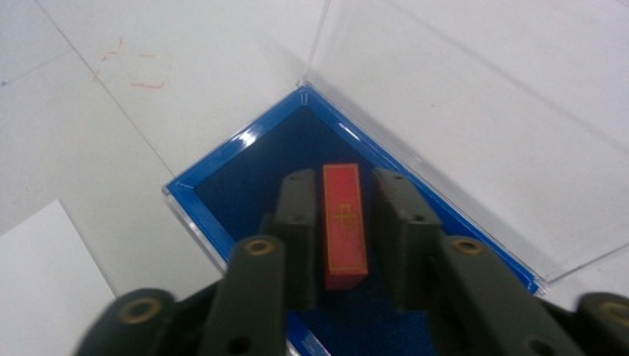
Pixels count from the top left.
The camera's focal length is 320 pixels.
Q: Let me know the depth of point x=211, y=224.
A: 5.2 inches
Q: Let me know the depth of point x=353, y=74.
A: 7.3 inches
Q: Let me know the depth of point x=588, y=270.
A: 5.4 inches
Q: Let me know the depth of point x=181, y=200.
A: 5.4 inches
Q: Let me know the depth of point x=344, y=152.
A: 5.7 inches
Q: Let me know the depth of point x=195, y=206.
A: 5.3 inches
